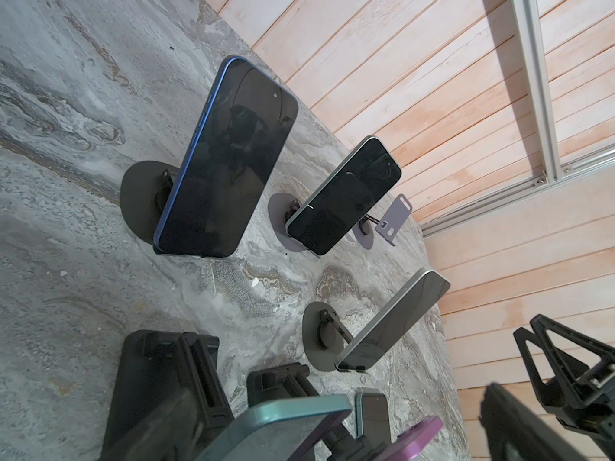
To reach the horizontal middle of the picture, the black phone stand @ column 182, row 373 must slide right.
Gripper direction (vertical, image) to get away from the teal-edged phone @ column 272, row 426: up.
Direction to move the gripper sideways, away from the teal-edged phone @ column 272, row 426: right.
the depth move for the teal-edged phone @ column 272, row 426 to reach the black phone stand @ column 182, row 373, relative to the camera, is farther
